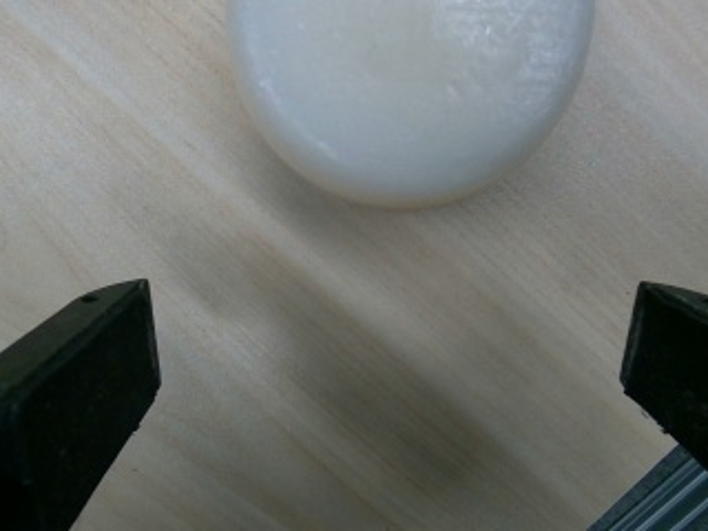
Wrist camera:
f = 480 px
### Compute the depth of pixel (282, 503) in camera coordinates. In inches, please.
5.5 inches

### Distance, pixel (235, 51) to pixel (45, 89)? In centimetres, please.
6.9 centimetres

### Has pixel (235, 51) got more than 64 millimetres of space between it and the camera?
yep

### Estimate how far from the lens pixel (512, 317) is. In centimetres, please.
12.9 centimetres

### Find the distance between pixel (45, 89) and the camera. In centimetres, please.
12.0 centimetres

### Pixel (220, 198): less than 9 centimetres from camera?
nope

